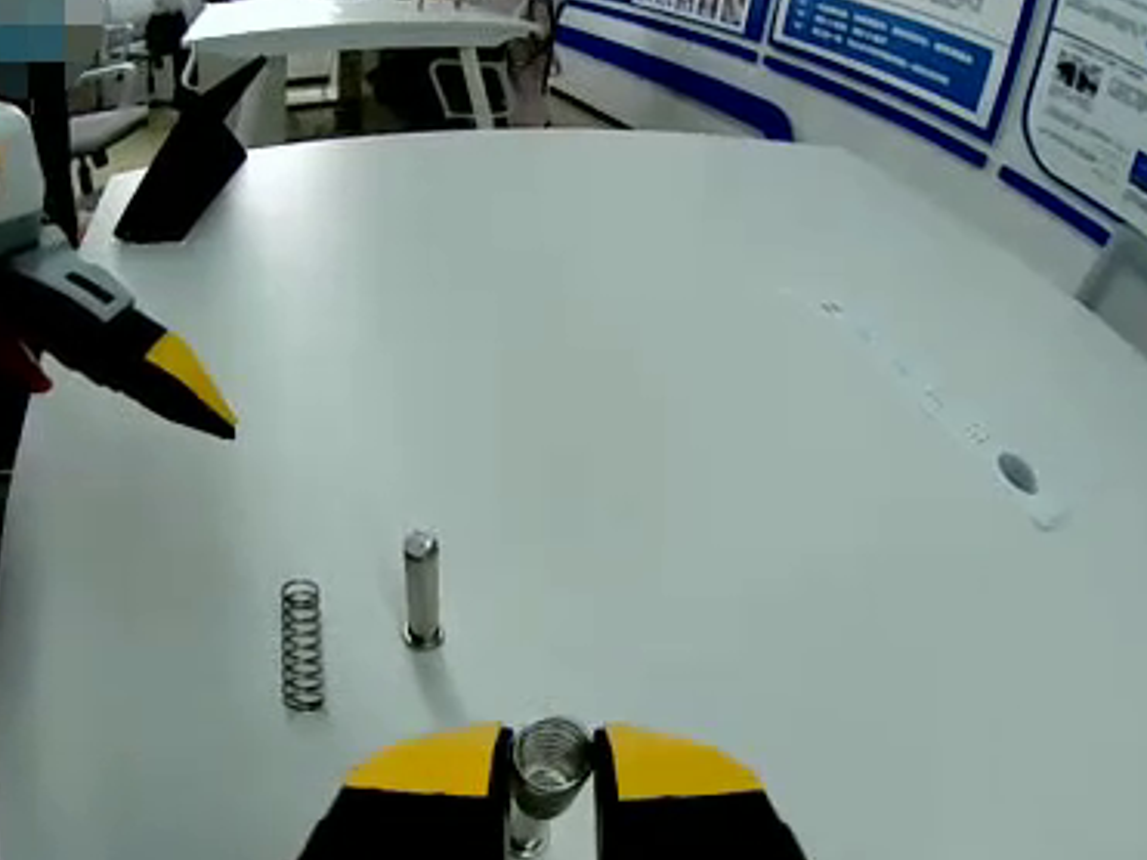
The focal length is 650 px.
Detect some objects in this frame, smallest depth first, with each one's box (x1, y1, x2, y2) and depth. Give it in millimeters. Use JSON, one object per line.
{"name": "silver metal pin", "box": [402, 529, 445, 650], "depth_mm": 205}
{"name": "white power strip", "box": [791, 294, 1067, 532], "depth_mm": 383}
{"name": "white chair", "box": [427, 53, 513, 127], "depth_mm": 2071}

